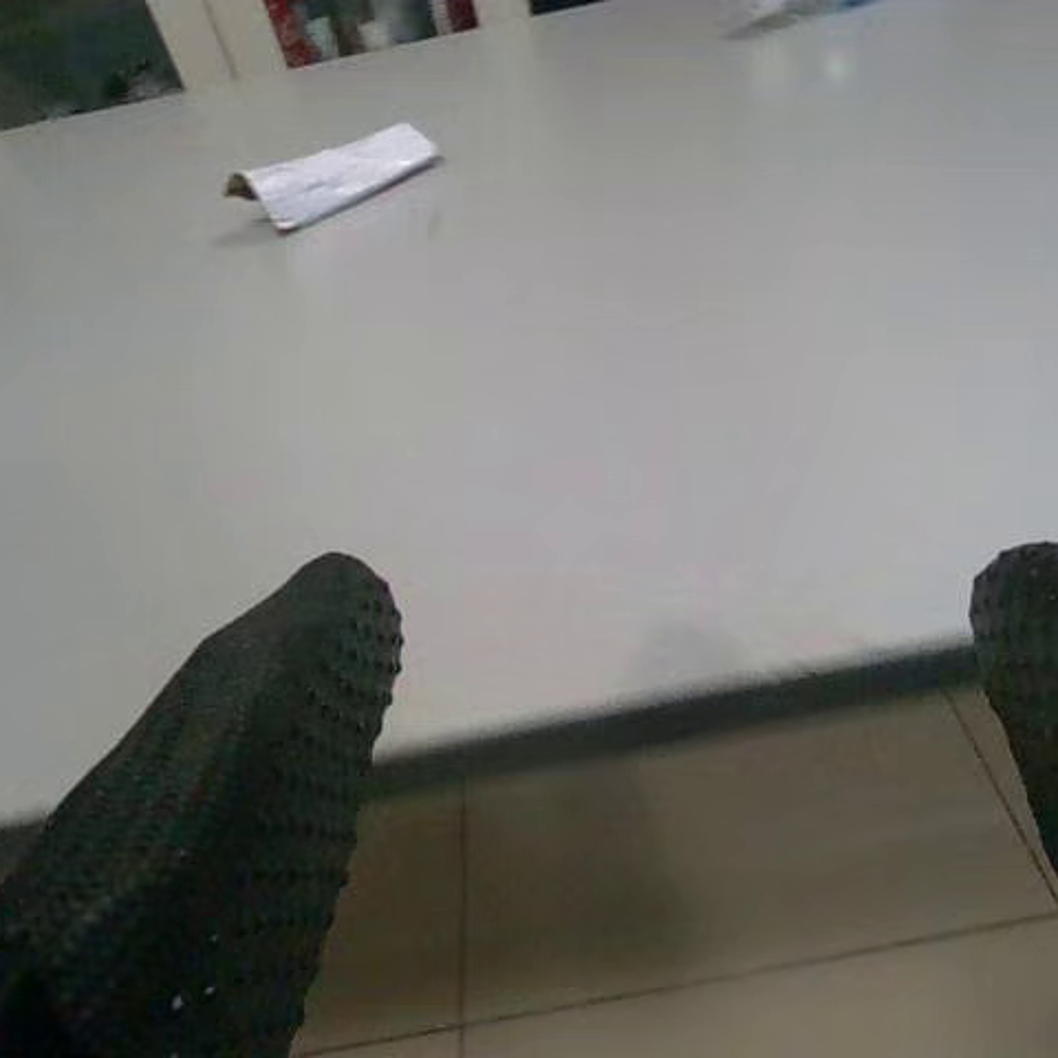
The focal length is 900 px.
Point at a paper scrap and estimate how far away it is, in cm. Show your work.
Pixel: (331, 177)
Edge pixels: (258, 204), (438, 150)
Size in the image = √((438 − 258)² + (204 − 150)²) = 188 px
True size ≈ 9.3 cm
Distance from the camera = focal length × true size ÷ size in the image = 900 × 9.3 ÷ 188 = 44.5 cm
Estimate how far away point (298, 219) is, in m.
0.413
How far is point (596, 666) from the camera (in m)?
0.185
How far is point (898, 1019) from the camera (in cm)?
75.1
